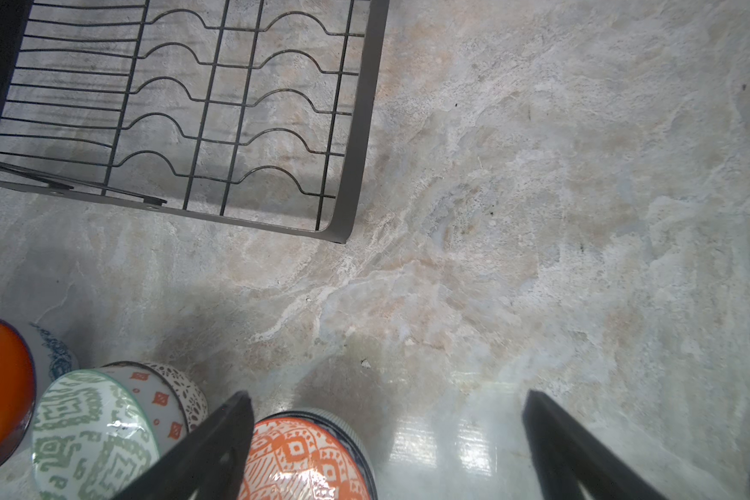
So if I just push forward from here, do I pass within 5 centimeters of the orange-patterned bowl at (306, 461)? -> no
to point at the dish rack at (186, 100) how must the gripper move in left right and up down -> The offset is 20.5 centimeters to the left and 7.7 centimeters up.
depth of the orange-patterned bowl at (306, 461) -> Around 17.8 centimeters.
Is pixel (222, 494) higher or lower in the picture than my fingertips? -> Pixel (222, 494) is lower in the picture.
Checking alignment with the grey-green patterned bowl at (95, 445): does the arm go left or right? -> Left, no doubt.
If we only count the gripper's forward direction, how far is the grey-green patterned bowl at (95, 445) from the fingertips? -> 7.9 centimeters ahead.
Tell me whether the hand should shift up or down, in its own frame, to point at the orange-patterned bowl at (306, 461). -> In the end effector's frame, the vertical direction toward the orange-patterned bowl at (306, 461) is down.
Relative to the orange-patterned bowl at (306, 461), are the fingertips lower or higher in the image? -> The fingertips are higher in the image.
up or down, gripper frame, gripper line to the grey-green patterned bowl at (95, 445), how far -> 15.5 centimeters down in the wrist view.
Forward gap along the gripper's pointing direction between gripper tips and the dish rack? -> Something like 26.7 centimeters.
